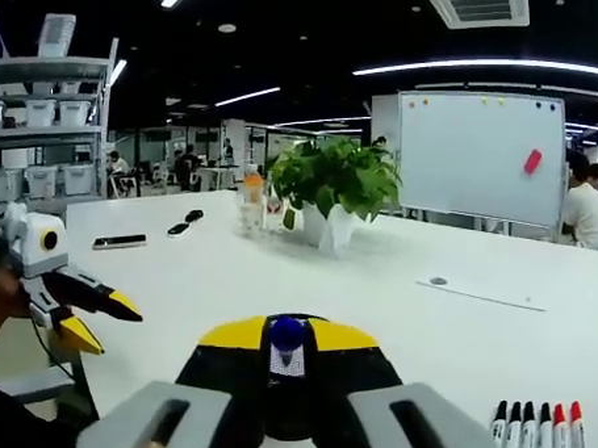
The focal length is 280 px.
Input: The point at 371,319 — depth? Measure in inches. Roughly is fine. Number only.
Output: 16
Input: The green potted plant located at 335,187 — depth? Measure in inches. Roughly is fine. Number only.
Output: 26
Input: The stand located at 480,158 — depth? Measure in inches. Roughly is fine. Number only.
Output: 42
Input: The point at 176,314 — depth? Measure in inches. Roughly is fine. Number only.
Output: 16
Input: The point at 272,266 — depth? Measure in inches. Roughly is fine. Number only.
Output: 25
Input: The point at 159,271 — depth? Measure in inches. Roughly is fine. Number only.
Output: 22
